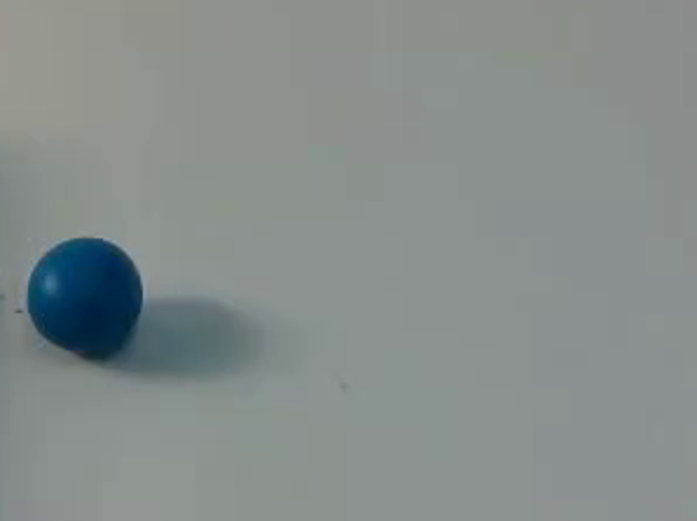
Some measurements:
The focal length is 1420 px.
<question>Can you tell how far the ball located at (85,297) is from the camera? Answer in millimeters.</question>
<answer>I'd say 499 mm.</answer>
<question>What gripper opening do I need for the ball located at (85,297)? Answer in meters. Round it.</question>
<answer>Approximately 0.04 m.</answer>
